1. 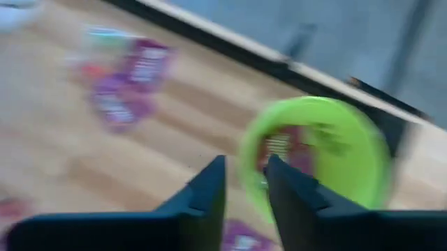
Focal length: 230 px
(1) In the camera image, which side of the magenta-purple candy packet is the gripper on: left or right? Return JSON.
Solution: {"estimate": "right"}
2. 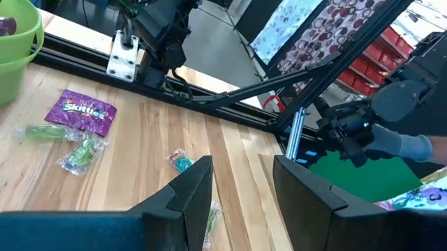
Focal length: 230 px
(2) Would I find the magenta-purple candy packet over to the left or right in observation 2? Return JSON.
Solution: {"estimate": "left"}
